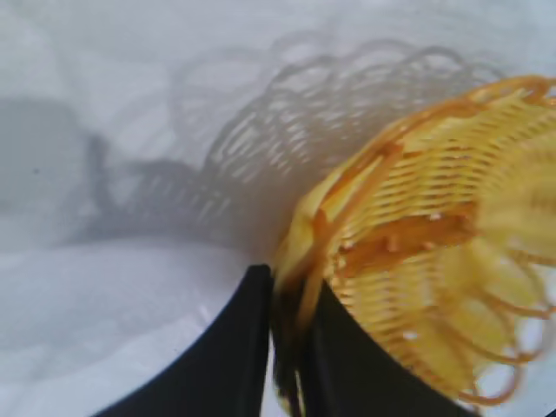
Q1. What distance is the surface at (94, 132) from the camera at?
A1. Approx. 12.5 cm.

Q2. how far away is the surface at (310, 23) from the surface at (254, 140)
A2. Approx. 4.1 cm.

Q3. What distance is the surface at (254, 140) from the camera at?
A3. Approx. 14.9 cm.

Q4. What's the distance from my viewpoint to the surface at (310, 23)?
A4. Approx. 14.1 cm.

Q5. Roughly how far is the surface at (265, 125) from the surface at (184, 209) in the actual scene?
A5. Approx. 3.8 cm.

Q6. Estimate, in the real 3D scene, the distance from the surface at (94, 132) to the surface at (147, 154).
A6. Approx. 1.6 cm.

